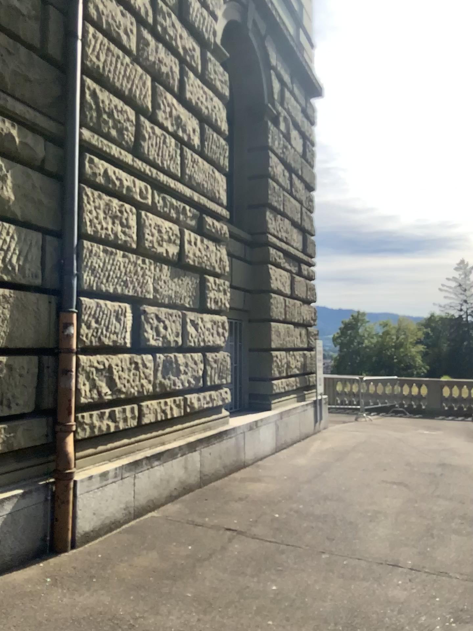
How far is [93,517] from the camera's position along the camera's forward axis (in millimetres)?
4391

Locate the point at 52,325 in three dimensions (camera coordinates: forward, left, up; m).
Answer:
(4.32, 1.53, -0.14)

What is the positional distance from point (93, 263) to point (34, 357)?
107 cm

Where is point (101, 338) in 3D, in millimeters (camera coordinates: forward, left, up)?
(4824, 1247, -269)

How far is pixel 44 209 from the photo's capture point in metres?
4.36

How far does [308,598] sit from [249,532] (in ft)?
3.79

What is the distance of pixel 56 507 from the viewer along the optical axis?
4152 mm

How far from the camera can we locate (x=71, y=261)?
4.52 m

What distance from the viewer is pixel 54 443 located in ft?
13.8

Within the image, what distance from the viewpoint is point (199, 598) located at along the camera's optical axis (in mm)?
3459

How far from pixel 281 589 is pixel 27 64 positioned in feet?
14.8

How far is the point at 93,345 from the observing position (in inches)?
186

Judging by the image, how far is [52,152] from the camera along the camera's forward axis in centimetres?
453

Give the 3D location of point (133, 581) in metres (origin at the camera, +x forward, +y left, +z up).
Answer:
(3.63, 0.71, -1.90)

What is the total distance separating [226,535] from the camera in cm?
451
